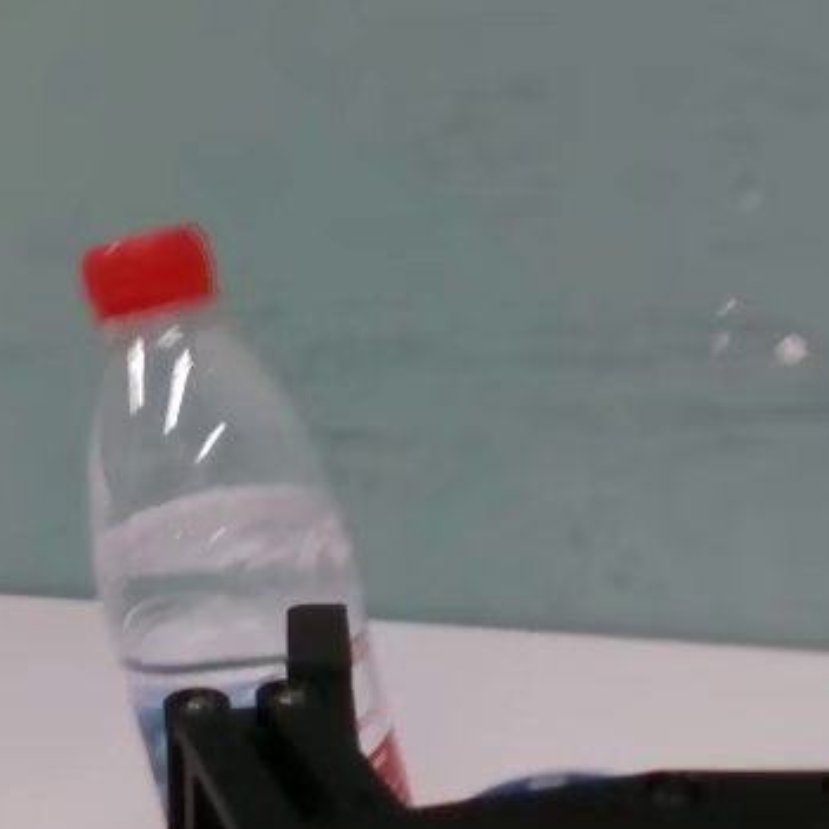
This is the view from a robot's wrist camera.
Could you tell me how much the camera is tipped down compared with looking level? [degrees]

12

